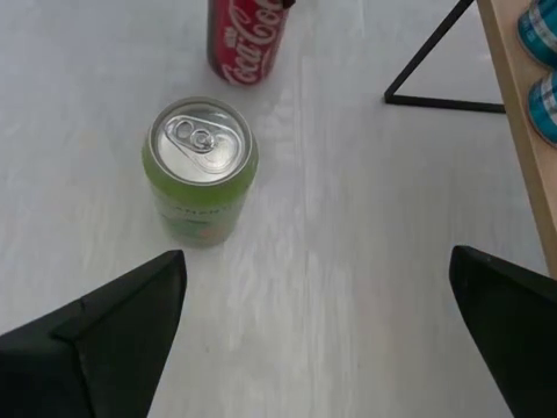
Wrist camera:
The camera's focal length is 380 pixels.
Input: closest to cam between the spot at (175, 242) and the spot at (339, 166)?
Output: spot at (175, 242)
Input: What depth does the camera see the spot at (281, 172) at? (in cm)
Output: 35.3
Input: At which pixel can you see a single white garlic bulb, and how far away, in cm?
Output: no single white garlic bulb in view
Input: Where in the image can you see a green can?
Output: (202, 163)
